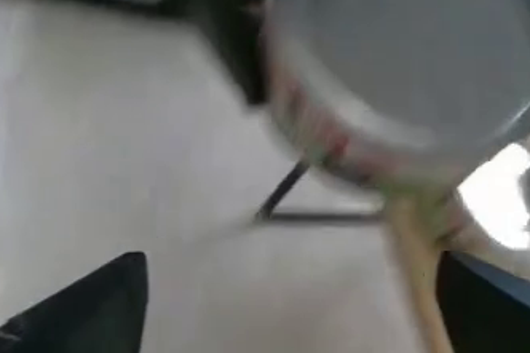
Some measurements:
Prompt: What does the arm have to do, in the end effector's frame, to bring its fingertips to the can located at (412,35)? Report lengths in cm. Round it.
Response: 3 to the right, 5 up, 5 forward

